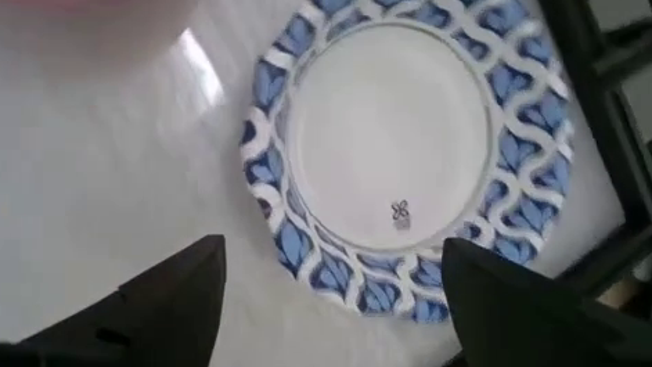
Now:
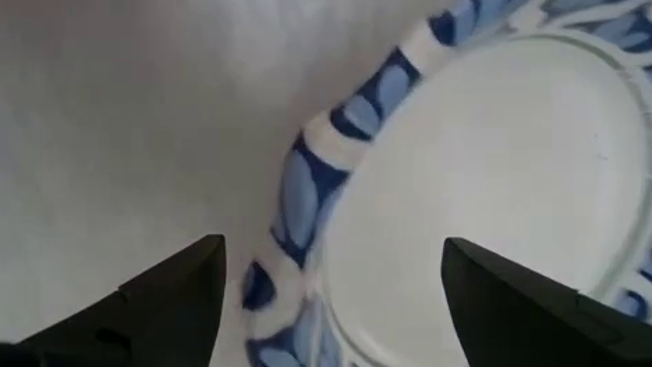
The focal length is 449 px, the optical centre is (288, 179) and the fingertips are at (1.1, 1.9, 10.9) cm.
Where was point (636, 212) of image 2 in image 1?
[485, 130]
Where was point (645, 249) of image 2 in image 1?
[497, 151]
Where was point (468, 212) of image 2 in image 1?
[377, 148]
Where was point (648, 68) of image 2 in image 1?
[455, 37]
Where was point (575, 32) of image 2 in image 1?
[405, 19]
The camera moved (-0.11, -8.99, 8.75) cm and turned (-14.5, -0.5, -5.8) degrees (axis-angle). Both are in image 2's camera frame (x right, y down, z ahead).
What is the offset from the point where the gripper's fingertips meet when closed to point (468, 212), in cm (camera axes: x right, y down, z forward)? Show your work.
Match in image 1: (377, 148)
Lens distortion: small
With the camera's turn undone = (377, 148) rotated by (14.5, 0.5, 5.8) degrees = (394, 39)
Disparity in y = 39 − 212 = -173 px
Pixels from centre = 39 − 179 = -140 px
Depth = (focal length × move down − pixels from centre × move ahead) / disparity = (449 × (-8.99) − (-140) × 8.75) / (-173) = (-4036.51 − (-1225)) / (-173) = -2811.51 / (-173) = 16.3 cm
Right of the camera = (x − centre x) × depth / focal length = (468 − 288) × 16.3 / 449 = 6.5 cm
Down from the camera = (y − centre y) × depth / focal length = (212 − 179) × 16.3 / 449 = 1.2 cm
Offset = (right, down, depth) − fingertips = (6.5, 1.2, 16.3) − (1.1, 1.9, 10.9) = (5.4, -0.7, 5.4) cm
Is that point where the fingertips would close? no
